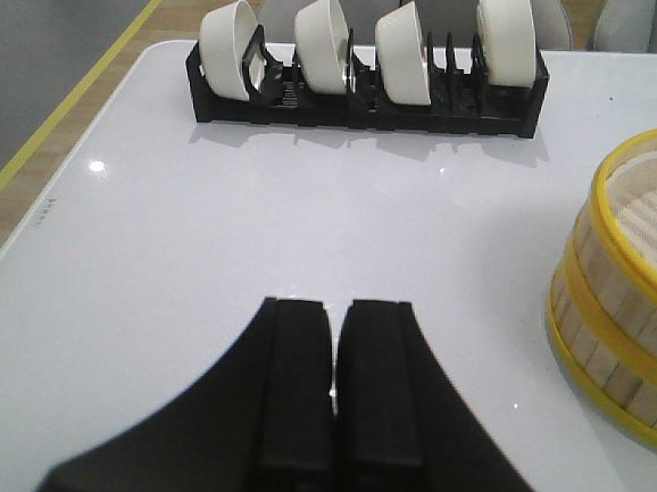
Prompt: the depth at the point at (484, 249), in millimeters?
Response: Approximately 517 mm.

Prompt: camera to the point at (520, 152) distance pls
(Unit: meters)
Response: Close to 0.622 m.

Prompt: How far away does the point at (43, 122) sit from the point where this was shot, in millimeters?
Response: Around 2042 mm.

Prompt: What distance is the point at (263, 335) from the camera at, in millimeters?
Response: 100 mm.

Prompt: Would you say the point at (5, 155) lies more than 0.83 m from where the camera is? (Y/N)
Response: Y

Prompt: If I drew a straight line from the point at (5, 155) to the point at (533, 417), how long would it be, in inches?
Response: 76.6 in or so.

